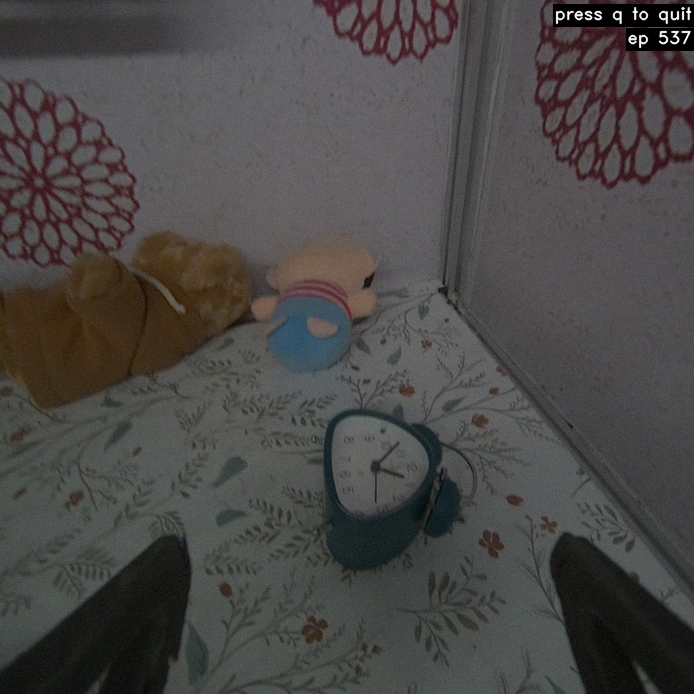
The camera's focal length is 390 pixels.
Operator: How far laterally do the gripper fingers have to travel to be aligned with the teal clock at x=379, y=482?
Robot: right 0.1 inches
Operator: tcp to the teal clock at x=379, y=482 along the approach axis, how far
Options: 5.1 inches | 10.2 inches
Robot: 5.1 inches
